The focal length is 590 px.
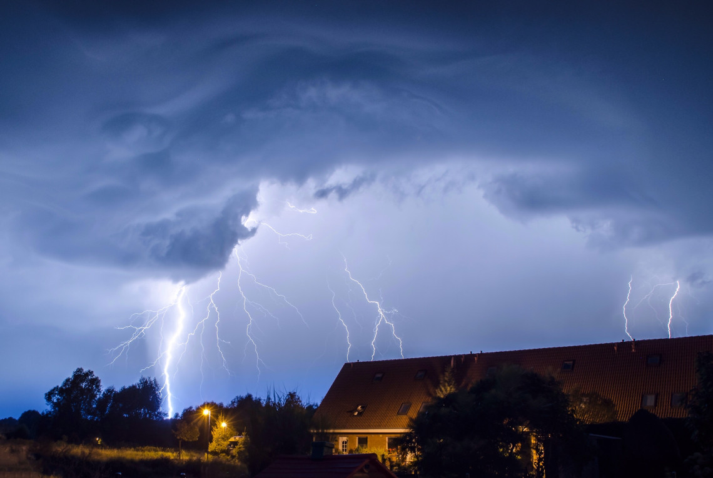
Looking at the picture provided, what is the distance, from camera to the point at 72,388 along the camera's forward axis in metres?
66.2

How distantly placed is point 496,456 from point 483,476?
93cm

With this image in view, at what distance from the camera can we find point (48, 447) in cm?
2797

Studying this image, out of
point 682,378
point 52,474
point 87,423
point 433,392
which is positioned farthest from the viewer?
point 87,423

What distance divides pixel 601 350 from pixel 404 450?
56.8 ft

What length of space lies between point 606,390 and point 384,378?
15847 mm

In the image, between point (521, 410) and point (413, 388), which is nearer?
point (521, 410)

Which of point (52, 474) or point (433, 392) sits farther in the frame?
point (433, 392)

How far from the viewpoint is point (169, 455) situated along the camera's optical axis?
33.1 meters

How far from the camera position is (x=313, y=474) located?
1565 cm

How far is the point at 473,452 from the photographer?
23.2m

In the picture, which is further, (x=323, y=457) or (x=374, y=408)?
(x=374, y=408)

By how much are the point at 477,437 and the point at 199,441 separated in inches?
2053

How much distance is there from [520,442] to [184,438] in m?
45.5

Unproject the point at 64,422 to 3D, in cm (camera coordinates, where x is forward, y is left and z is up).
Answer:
(6006, 2957, -1864)

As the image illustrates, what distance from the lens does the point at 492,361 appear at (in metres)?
40.8

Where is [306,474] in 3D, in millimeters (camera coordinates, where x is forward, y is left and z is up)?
(15812, 1343, -6291)

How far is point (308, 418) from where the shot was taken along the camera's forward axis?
3003cm

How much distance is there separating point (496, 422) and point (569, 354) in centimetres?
1657

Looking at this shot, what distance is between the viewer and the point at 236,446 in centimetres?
3403

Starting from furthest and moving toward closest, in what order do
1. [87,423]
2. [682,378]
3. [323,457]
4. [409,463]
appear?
1. [87,423]
2. [682,378]
3. [409,463]
4. [323,457]

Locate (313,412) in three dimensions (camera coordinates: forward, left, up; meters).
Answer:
(32.34, 2.34, -9.49)

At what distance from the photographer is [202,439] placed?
68062 millimetres
